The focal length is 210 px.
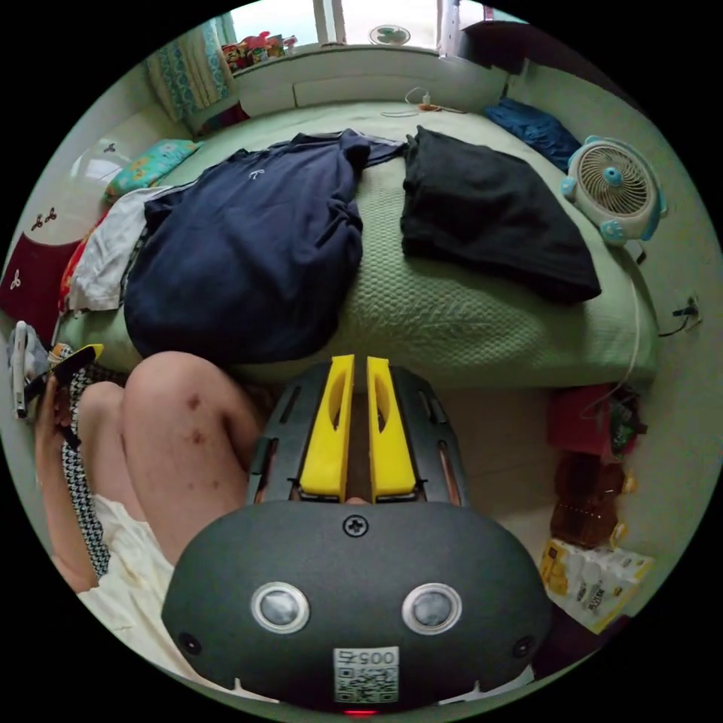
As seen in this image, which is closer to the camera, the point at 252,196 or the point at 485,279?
the point at 485,279

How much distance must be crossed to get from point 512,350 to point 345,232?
21.2 cm

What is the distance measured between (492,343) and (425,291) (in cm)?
9.1

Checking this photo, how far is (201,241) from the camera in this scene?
0.227 metres

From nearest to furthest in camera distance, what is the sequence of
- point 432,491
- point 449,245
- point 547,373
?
point 432,491, point 449,245, point 547,373

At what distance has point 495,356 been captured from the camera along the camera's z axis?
20.0 centimetres

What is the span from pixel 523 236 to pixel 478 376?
0.176m

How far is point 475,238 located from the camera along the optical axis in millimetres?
178

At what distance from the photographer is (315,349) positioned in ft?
0.699

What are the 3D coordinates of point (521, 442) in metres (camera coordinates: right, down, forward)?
(0.507, 0.244, 0.540)

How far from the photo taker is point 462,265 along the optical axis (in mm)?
185

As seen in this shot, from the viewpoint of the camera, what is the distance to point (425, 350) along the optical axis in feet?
0.672

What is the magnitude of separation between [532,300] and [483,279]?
67mm

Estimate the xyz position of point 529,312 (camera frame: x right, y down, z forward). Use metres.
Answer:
(0.182, -0.059, 0.185)

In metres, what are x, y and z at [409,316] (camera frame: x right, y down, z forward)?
(0.042, -0.047, 0.193)

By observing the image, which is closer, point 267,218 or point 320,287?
point 320,287

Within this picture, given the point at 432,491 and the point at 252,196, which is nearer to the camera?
the point at 432,491

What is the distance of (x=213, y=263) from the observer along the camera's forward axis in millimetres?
210

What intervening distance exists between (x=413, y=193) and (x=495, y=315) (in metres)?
0.155

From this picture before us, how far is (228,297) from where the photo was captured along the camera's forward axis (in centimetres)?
19.6

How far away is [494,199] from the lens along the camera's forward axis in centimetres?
17.4

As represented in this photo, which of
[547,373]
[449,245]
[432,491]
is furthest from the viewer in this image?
[547,373]

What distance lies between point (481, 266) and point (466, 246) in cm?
2.5
